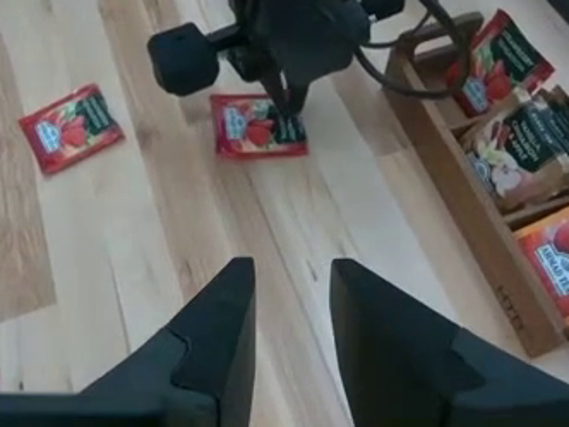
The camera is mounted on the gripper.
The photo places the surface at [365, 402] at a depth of 9 cm.
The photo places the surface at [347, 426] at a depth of 36 cm.
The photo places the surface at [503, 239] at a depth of 37 cm.
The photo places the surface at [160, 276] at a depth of 40 cm.
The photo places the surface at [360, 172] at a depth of 45 cm.
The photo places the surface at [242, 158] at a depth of 45 cm.
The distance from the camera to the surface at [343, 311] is 10 cm.
